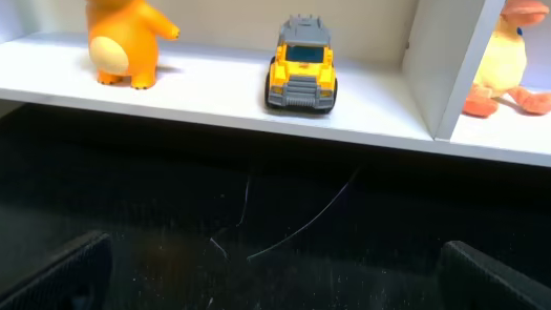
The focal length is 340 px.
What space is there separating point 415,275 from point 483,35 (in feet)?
0.621

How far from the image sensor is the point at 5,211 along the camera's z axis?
309 mm

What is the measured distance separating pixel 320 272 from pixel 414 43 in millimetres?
278

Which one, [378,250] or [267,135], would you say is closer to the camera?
[378,250]

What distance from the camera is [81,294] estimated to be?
0.269 ft

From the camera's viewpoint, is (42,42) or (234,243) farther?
(42,42)

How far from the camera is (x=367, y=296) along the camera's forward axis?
263 mm

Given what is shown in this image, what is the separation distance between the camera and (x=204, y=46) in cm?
47.0

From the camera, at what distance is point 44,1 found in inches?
18.75

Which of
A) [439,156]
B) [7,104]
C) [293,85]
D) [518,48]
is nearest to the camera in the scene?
[293,85]

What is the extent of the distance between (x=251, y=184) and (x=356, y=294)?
0.510 feet

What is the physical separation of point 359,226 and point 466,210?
0.118 metres

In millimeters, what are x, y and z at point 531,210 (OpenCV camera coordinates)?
(260, 57, 358)

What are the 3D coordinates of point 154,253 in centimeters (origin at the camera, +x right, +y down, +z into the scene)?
(-10.2, 8.3, 28.2)

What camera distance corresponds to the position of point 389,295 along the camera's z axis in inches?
10.43

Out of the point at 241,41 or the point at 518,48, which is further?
the point at 241,41

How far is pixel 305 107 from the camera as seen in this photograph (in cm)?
31.2

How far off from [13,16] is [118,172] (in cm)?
29.7

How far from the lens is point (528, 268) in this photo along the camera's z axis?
0.296m

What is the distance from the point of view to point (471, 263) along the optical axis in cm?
8.6

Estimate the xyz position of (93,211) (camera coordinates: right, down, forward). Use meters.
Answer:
(-0.175, 0.055, 0.317)

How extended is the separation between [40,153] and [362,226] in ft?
1.230

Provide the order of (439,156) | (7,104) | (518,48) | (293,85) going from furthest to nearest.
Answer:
(7,104) → (439,156) → (518,48) → (293,85)
